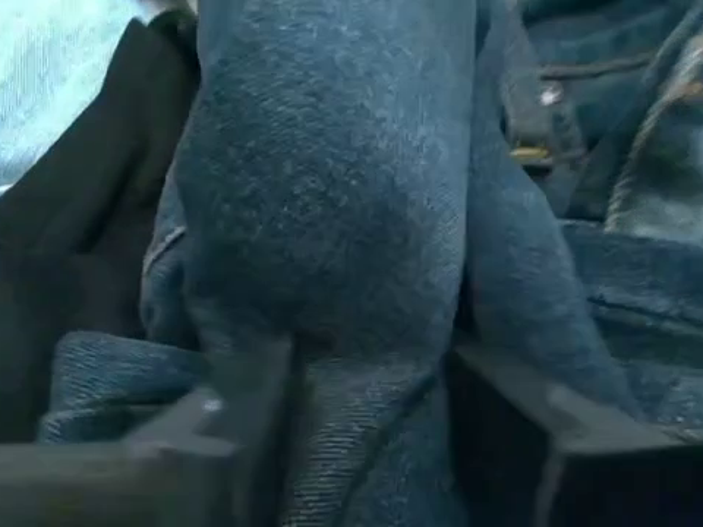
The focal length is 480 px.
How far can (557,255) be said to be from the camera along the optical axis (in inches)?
4.03

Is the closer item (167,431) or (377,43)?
(167,431)

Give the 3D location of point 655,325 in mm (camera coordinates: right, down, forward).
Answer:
(80, 16, 129)

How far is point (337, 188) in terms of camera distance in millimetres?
87

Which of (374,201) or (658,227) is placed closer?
(374,201)

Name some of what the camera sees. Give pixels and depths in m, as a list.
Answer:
- dark denim garment (333, 293): 0.089 m

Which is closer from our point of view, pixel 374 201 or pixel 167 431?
pixel 167 431

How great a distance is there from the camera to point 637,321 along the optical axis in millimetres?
129

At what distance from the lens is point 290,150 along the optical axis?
8.8cm

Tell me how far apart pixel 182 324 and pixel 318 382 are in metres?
0.033

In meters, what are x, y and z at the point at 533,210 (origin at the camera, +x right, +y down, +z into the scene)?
(0.039, -0.012, 0.105)

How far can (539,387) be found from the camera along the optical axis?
7.7 cm

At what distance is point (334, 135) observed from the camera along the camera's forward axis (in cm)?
8.7

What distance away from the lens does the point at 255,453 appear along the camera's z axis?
64 millimetres

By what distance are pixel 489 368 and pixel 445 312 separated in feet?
0.044

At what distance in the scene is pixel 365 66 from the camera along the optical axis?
3.48 inches

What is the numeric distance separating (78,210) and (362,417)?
107 mm

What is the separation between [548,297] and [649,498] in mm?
53
